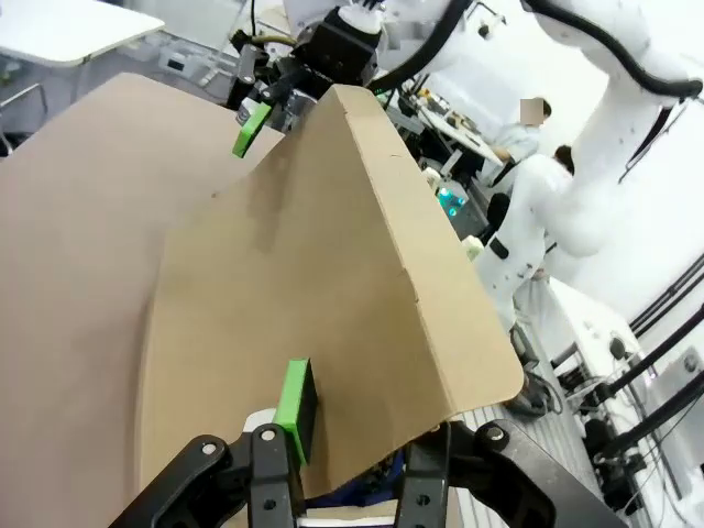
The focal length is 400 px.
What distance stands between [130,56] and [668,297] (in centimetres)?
420.9

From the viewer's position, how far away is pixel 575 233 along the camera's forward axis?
2.091 ft

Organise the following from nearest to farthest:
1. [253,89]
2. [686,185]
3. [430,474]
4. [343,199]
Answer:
[430,474], [343,199], [253,89], [686,185]

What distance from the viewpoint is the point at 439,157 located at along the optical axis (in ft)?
7.697

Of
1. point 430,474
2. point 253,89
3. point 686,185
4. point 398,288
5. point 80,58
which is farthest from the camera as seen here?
point 686,185

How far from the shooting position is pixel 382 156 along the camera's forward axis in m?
0.209

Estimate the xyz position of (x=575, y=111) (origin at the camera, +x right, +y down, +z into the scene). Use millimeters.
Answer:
(1758, -1254, 2647)

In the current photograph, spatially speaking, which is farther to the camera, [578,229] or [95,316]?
[578,229]

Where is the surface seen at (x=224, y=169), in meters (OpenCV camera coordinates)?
(-0.192, -0.150, 0.563)

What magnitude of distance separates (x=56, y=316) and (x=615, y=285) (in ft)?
9.705

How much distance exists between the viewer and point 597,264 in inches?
98.73

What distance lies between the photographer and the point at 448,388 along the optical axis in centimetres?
11.6

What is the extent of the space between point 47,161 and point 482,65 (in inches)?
91.50

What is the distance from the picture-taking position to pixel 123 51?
239.9 cm

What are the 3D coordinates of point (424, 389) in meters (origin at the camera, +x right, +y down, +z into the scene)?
(0.022, 0.038, 0.122)

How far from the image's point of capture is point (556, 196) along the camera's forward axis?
66.5cm

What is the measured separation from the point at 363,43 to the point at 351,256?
8.44 inches

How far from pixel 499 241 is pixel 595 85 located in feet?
9.003

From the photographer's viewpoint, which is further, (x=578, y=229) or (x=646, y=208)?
(x=646, y=208)

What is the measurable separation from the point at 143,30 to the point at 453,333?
3.769 feet

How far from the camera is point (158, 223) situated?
1.369 ft

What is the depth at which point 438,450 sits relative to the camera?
105 millimetres

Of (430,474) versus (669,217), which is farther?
(669,217)
